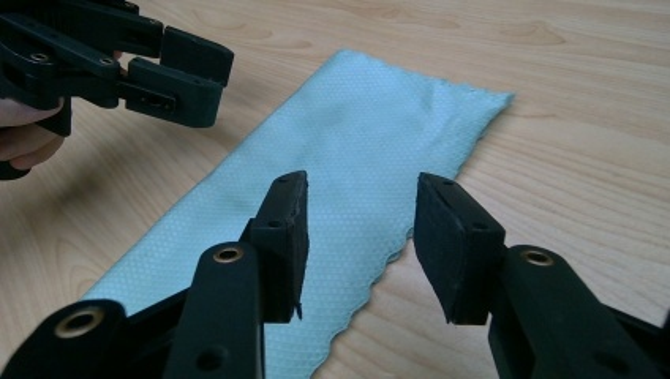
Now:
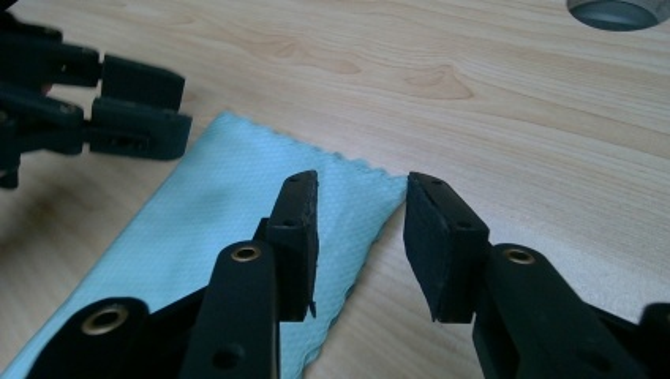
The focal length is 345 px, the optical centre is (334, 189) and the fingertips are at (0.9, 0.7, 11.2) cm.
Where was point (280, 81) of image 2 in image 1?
[387, 34]
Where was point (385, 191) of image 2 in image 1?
[488, 103]
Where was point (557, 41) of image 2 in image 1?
[645, 2]
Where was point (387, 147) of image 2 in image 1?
[486, 77]
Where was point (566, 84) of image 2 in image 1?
[655, 32]
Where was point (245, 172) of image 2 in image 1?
[361, 93]
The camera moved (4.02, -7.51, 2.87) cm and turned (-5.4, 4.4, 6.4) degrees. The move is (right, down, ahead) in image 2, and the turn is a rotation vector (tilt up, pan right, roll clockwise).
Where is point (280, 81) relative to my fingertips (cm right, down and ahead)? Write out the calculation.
Match in image 1: (387, 34)
Lens distortion: small
Corrected for the turn = (387, 34) rotated by (5.4, -4.4, -6.4) degrees = (342, -9)
Parallax in y = -9 − 81 = -90 px
Pixels from centre = -9 − 189 = -198 px
Depth = (focal length × move down − pixels from centre × move ahead) / parallax = (345 × (-7.51) − (-198) × 2.87) / (-90) = (-2590.95 − (-568.26)) / (-90) = -2022.69 / (-90) = 22.5 cm
Right of the camera = (x − centre x) × depth / focal length = (280 − 334) × 22.5 / 345 = -3.5 cm
Down from the camera = (y − centre y) × depth / focal length = (81 − 189) × 22.5 / 345 = -7.0 cm
Offset = (right, down, depth) − fingertips = (-3.5, -7.0, 22.5) − (0.9, 0.7, 11.2) = (-4.4, -7.7, 11.3) cm
Between the fingers? no
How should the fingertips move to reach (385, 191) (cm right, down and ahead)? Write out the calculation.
Match in image 1: (488, 103)
Lens distortion: small
Corrected for the turn = (488, 103) rotated by (5.4, -4.4, -6.4) degrees = (449, 55)
Parallax in y = 55 − 191 = -136 px
Pixels from centre = 55 − 189 = -134 px
Depth = (focal length × move down − pixels from centre × move ahead) / parallax = (345 × (-7.51) − (-134) × 2.87) / (-136) = (-2590.95 − (-384.58)) / (-136) = -2206.37 / (-136) = 16.2 cm
Right of the camera = (x − centre x) × depth / focal length = (385 − 334) × 16.2 / 345 = 2.4 cm
Down from the camera = (y − centre y) × depth / focal length = (191 − 189) × 16.2 / 345 = 0.1 cm
Offset = (right, down, depth) − fingertips = (2.4, 0.1, 16.2) − (0.9, 0.7, 11.2) = (1.5, -0.6, 5.0) cm
Between the fingers? no
